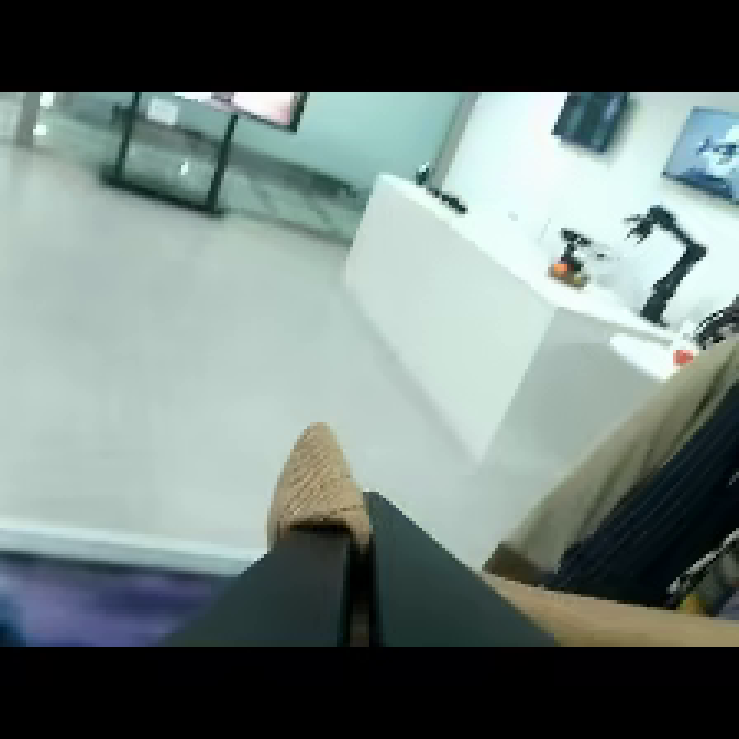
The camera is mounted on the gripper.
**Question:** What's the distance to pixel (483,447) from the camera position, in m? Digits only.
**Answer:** 1.891

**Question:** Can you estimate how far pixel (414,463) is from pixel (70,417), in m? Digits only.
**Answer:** 0.723

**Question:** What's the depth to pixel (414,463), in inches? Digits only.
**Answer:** 68.2

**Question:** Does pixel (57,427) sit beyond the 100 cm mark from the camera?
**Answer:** yep

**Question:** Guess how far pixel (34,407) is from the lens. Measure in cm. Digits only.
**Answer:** 140.3

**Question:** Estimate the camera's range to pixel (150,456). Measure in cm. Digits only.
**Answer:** 138.0

